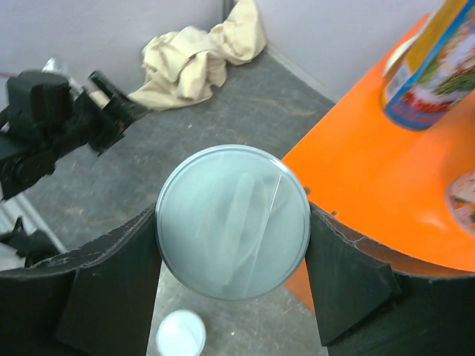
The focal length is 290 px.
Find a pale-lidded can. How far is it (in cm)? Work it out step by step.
Position in the image: (232, 223)
Edges: (233, 144), (233, 300)
Size in pixels = 300 - 144 = 156 px
Real size ~ 6.8 cm
Depth = focal length * real size / size in pixels = 290 * 6.8 / 156 = 12.6 cm
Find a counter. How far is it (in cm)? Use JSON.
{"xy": [371, 170], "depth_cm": 28.2}
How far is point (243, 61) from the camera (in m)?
0.792
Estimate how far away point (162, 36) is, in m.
0.701
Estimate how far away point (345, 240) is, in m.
0.095
